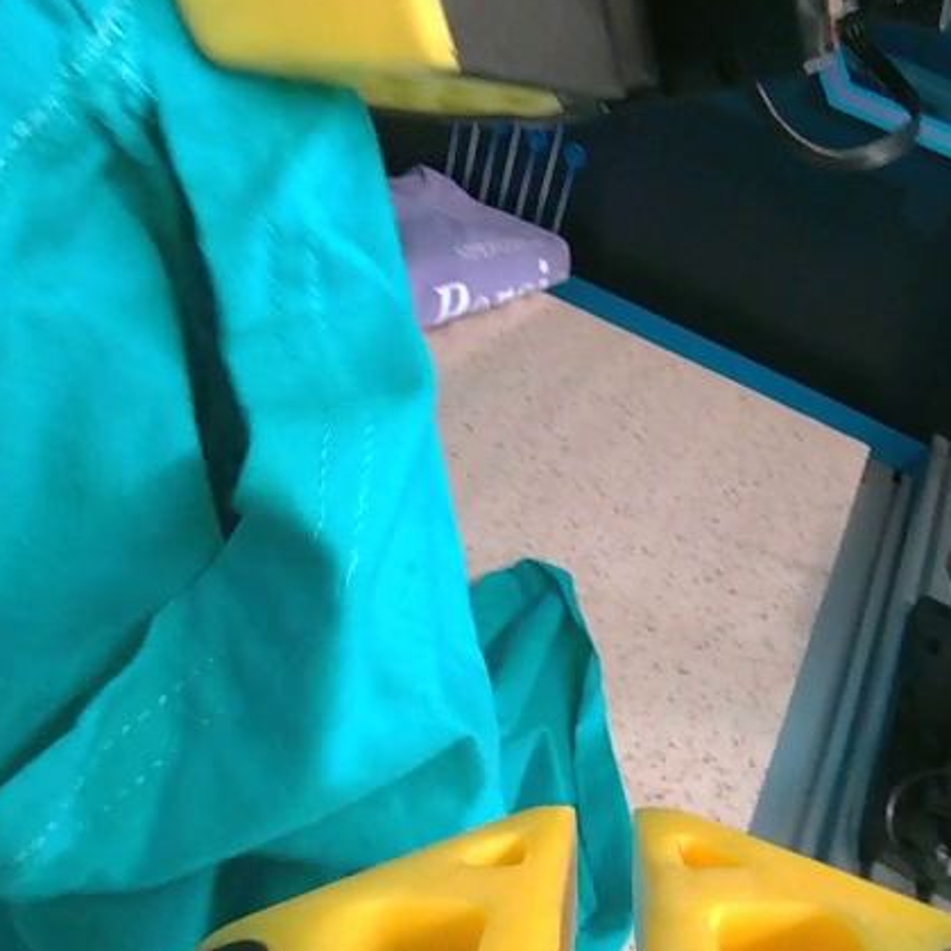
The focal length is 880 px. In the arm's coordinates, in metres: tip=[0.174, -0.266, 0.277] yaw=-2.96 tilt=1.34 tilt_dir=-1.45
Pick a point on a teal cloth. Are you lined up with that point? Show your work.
Teal cloth: at (152, 723)
Spot straight below the gripper: below the image
Offset right in the image ≈ -0.057 m
Offset up in the image ≈ 0.026 m
Image right, in the arm's axes = (cos(yaw), sin(yaw)) = (cos(-2.96), sin(-2.96)) = (-0.984, -0.181)
Image up, in the arm's axes = (-sin(yaw), cos(yaw)) = (0.181, -0.984)
Move = offset right * image right + offset up * image up = -0.057 * (-0.984, -0.181) + 0.026 * (0.181, -0.984) = (0.061, -0.015) m
Goal = tip + move = (0.174, -0.266) + (0.061, -0.015) = (0.235, -0.281) m
Length of the move = sqrt(0.061^2 + (-0.015)^2) = 0.063 m
Lined up (within 0.02 m)? 0.063 >= 0.02, so no
